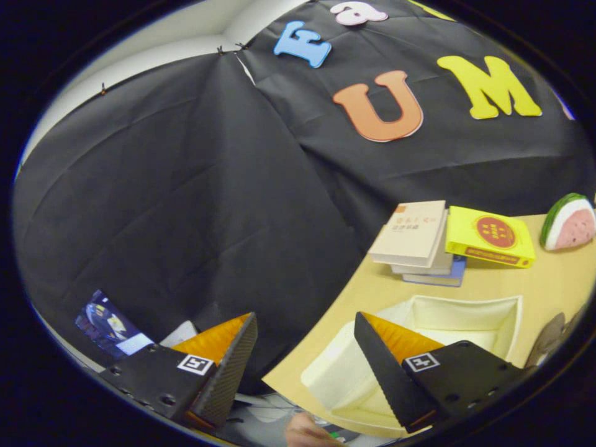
For this image, determine the depth of the cream-coloured fabric storage box seen at <448, 320>. Tell me briefly. Maybe 228 mm.
Report the depth value at the spot at <144, 236>. Tell me briefly. Estimated at 583 mm.
nearer the camera? the spot at <338, 277> or the spot at <454, 225>
Tell me briefly. The spot at <454, 225> sits closer.
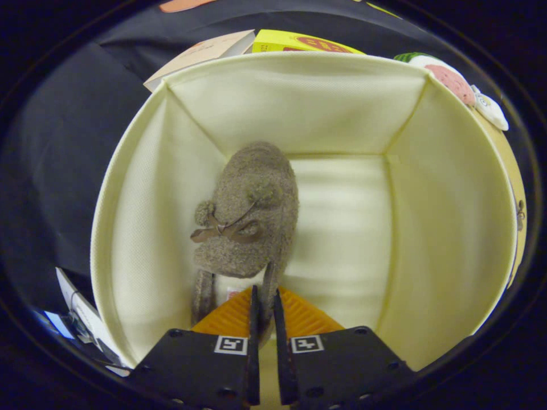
For this image, determine the depth of the cream fabric storage box seen at <293, 97>. Tell me briefly. Maybe 109 mm.
Report the depth value at the spot at <338, 178>. Tell me briefly. Estimated at 191 mm.
nearer the camera? the spot at <176, 178> or the spot at <391, 209>
Tell me briefly. The spot at <176, 178> sits closer.
